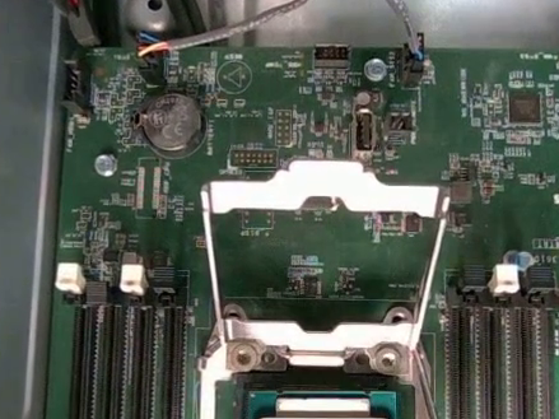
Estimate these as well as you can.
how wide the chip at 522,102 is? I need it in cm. 1.1 centimeters
